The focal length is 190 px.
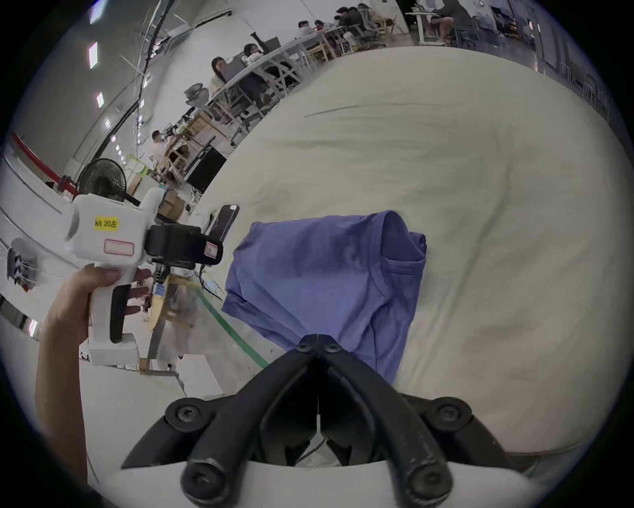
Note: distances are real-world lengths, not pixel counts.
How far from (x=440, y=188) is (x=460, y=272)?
0.399 feet

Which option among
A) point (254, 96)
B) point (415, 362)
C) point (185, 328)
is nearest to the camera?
point (415, 362)

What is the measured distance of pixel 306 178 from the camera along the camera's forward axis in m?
0.348

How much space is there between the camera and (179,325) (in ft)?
4.018

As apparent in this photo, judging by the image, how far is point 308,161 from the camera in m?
0.369

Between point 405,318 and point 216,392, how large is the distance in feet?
3.786

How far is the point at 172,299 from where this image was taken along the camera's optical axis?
1.394m

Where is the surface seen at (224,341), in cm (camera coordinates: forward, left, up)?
(93.3, 53.9, -50.6)

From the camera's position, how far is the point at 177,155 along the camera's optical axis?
103.71 inches

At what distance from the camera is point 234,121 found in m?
1.815

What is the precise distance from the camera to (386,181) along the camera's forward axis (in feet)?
0.862

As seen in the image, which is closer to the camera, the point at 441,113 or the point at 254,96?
the point at 441,113

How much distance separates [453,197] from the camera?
20.4 centimetres

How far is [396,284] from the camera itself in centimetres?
18.7

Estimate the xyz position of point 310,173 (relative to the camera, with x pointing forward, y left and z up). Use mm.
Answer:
(351, 14, 160)

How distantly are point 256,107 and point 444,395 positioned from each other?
2847 millimetres

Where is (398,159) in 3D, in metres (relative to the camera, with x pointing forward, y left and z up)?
(0.267, -0.134, 0.157)

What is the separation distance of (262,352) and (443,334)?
0.844m

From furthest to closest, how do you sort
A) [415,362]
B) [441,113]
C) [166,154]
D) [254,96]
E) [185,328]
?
1. [166,154]
2. [254,96]
3. [185,328]
4. [441,113]
5. [415,362]

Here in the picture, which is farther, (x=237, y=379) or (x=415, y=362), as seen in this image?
(x=237, y=379)

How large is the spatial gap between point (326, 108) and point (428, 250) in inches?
20.03

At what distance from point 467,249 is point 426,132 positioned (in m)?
0.237
